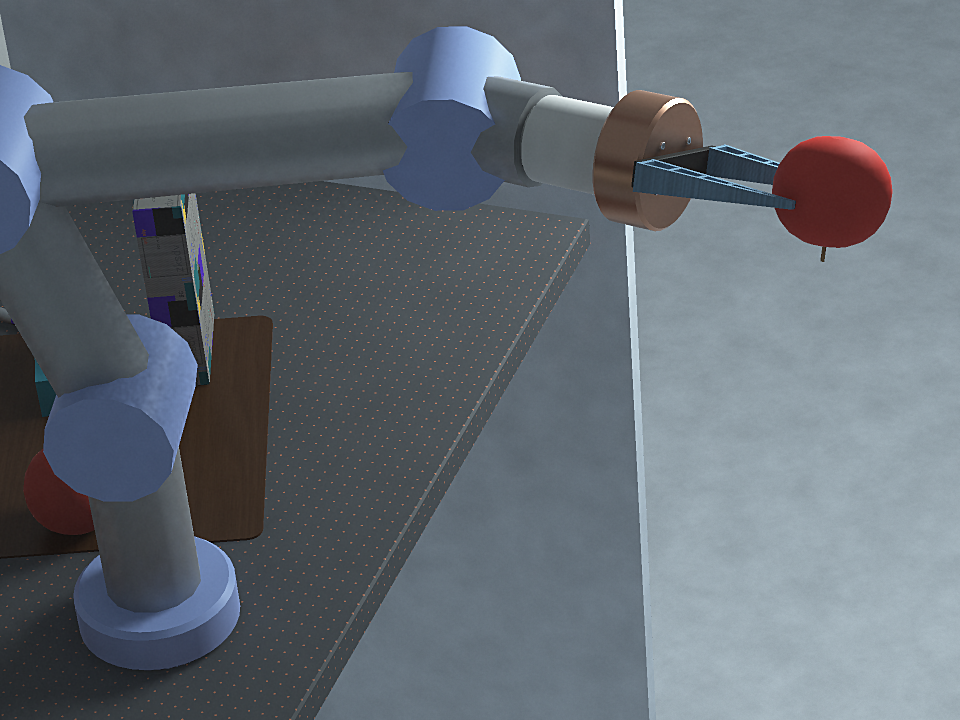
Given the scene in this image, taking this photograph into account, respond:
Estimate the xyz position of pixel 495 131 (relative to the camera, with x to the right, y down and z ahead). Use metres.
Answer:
(0.010, -0.146, 1.794)

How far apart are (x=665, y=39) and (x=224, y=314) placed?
6.422ft

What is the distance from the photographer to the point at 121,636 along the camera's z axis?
1909mm

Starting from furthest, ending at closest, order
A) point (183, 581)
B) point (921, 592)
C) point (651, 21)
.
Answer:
point (651, 21) > point (921, 592) > point (183, 581)

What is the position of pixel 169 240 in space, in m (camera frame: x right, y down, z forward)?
(-0.232, -0.089, 2.104)

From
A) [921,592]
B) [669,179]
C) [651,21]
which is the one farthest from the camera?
[651,21]

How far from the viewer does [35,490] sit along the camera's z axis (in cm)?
201.5

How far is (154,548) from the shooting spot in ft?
6.206

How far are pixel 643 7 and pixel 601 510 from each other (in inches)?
67.73

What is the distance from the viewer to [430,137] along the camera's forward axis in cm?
180.5

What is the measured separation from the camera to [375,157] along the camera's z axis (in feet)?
5.933

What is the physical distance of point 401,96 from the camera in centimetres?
180.9

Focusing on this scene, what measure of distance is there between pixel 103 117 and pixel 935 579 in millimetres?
1605

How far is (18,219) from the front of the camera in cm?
171.9

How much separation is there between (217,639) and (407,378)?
0.325 meters

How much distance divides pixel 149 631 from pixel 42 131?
0.371 m

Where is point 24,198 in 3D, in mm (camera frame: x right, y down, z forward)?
(-276, -98, 1709)

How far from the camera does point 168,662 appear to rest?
75.58 inches

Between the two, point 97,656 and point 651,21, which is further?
point 651,21

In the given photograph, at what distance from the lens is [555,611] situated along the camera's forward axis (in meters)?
2.710

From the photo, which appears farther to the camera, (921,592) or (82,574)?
(921,592)

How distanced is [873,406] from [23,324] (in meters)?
1.763
